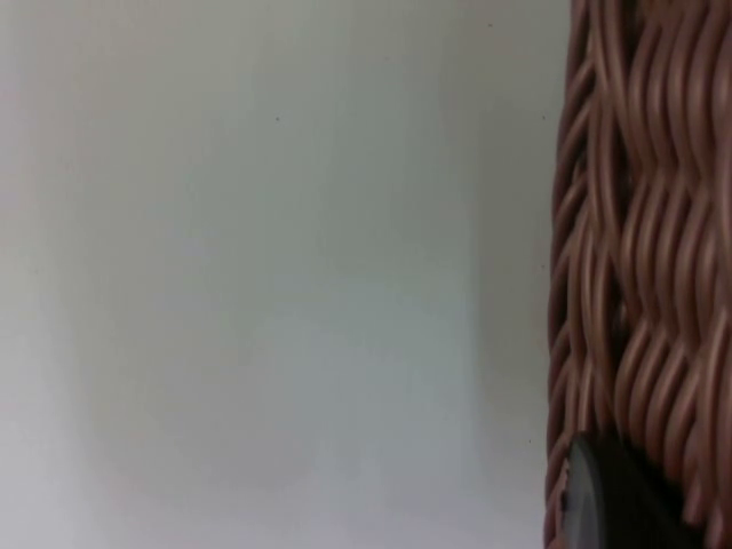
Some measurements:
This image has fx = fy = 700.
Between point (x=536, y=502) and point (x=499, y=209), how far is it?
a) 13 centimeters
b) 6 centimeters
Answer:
a) 13 centimeters
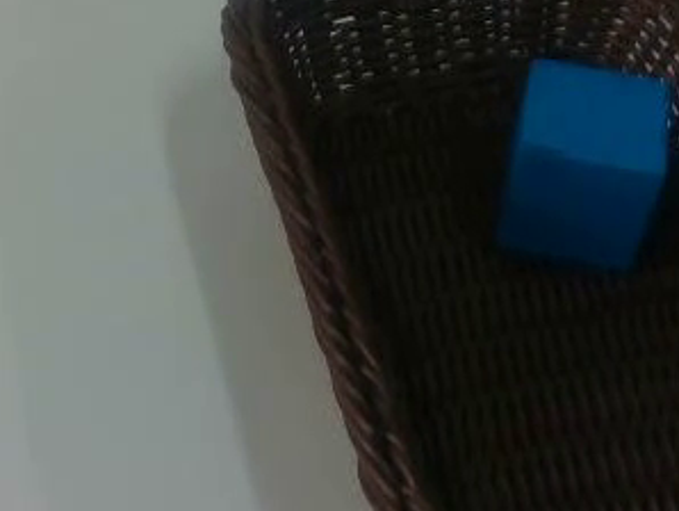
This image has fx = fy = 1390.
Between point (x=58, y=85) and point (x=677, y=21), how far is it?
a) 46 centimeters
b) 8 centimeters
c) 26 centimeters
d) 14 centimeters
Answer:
c) 26 centimeters
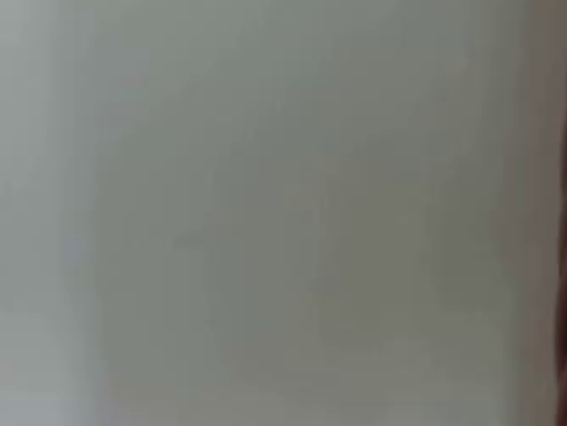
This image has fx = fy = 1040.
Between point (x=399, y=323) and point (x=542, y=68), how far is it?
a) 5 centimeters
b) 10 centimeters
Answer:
a) 5 centimeters
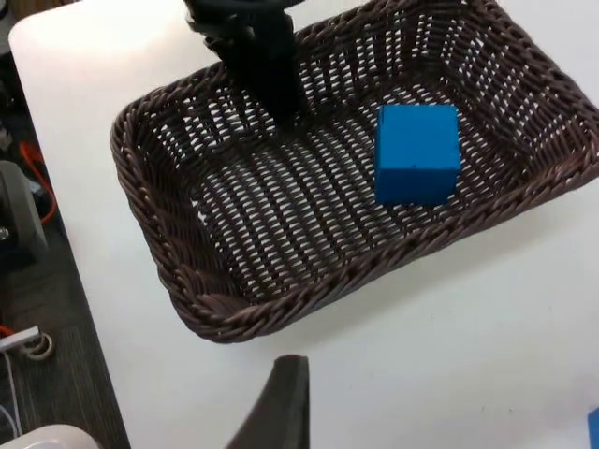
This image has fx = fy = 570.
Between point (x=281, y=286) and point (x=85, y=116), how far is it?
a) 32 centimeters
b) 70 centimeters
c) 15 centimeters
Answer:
a) 32 centimeters
